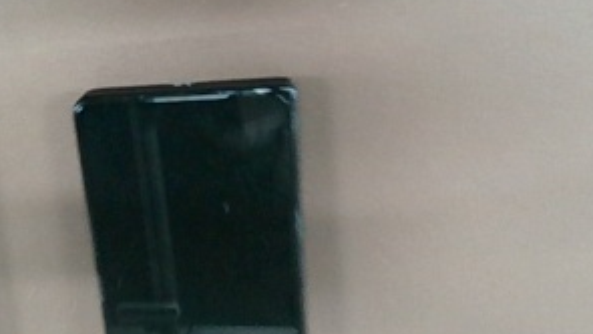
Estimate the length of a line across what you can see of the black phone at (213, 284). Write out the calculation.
Real size ≈ 6.8 cm
Endpoints: (101, 289), (302, 281)
Size in pixels = sqrt((302 - 101)^2 + (289 - 281)^2) = 201 px
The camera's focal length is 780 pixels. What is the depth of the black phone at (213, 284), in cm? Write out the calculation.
Distance = focal length * real size / size in pixels = 780 * 6.8 / 201 = 26.4 cm
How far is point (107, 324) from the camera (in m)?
0.27
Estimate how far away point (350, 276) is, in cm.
27.1
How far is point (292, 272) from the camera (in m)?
0.26
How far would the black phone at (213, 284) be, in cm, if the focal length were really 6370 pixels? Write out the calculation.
Distance = focal length * real size / size in pixels = 6370 * 6.8 / 201 = 215.5 cm
